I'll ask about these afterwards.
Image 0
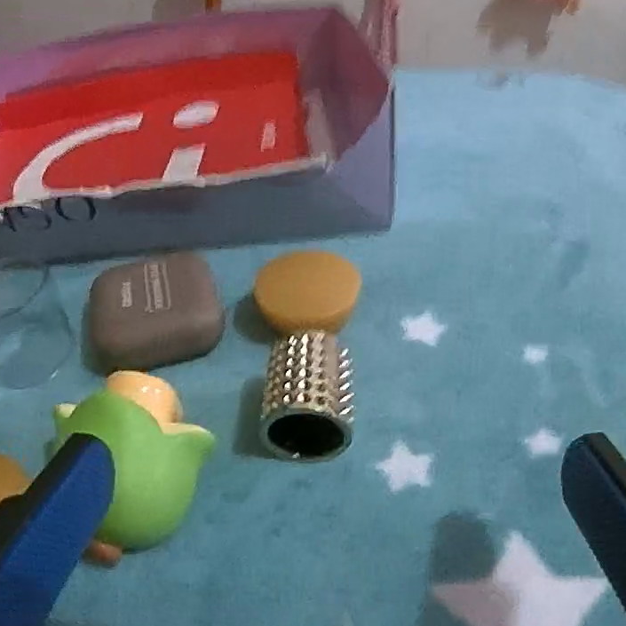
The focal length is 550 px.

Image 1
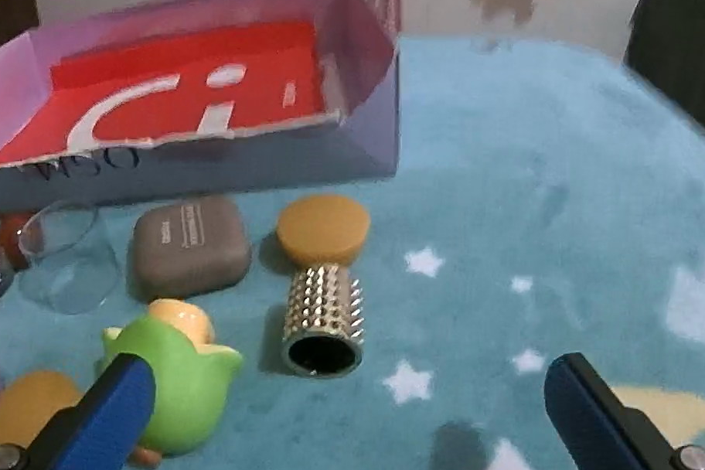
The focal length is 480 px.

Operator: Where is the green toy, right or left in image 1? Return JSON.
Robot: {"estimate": "left"}
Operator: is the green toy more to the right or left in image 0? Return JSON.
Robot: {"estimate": "left"}
